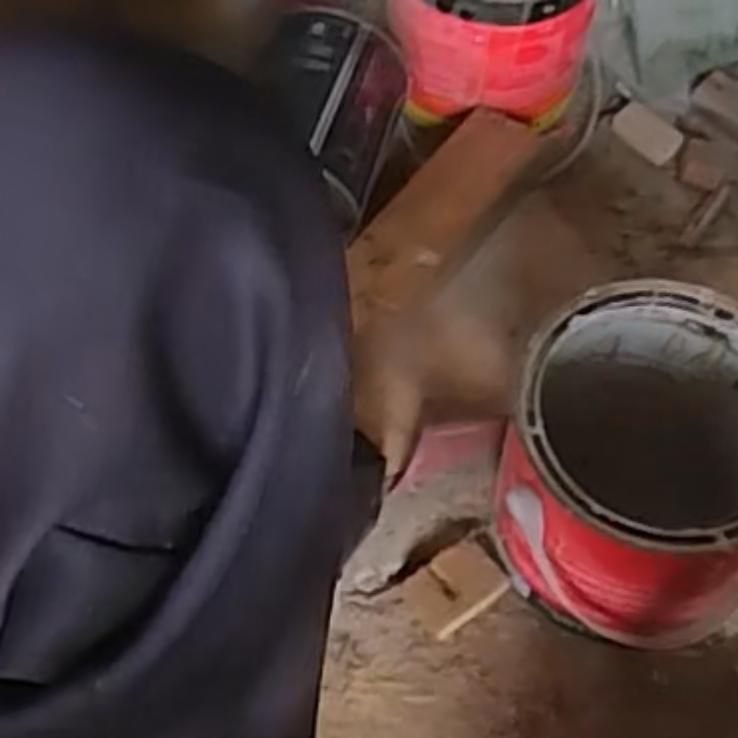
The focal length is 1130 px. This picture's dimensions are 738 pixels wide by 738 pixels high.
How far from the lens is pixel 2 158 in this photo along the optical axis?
22.3 centimetres

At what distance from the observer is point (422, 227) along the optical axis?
2.380 ft

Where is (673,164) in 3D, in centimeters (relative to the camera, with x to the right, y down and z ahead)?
(22.5, -15.2, 82.2)

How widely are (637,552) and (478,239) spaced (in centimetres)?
26.5

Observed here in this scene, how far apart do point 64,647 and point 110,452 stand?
65 mm

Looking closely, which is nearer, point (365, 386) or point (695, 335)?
point (695, 335)

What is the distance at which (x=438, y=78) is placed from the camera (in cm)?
78.5

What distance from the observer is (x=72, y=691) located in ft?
0.913

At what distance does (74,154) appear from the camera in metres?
0.224

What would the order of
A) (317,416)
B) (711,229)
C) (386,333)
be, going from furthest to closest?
1. (711,229)
2. (386,333)
3. (317,416)

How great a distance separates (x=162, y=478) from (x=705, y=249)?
60.9 cm

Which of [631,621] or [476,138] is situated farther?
[476,138]

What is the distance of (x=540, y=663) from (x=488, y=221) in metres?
0.279

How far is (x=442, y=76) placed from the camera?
2.570 ft

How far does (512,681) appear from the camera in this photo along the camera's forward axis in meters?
0.655

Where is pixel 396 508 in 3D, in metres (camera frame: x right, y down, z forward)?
(0.018, 0.086, 0.707)

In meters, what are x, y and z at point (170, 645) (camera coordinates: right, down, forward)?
(-0.047, 0.066, 0.273)

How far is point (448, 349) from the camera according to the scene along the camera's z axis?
72.6cm

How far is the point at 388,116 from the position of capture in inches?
29.24

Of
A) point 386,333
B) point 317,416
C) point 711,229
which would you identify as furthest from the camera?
point 711,229

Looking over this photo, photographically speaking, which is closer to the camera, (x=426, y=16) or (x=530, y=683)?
(x=530, y=683)

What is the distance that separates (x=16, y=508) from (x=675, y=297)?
1.435ft

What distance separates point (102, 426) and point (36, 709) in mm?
90
